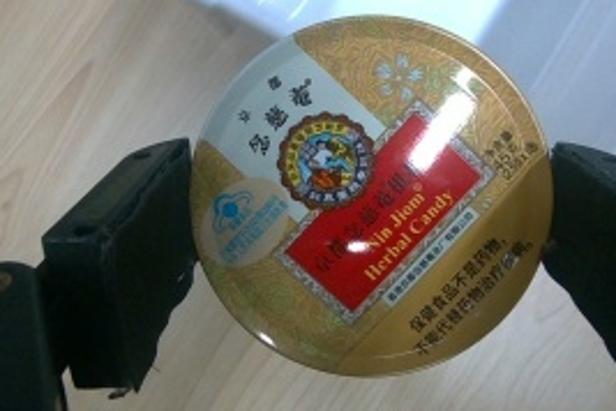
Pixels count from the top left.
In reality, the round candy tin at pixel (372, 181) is 65 mm wide.
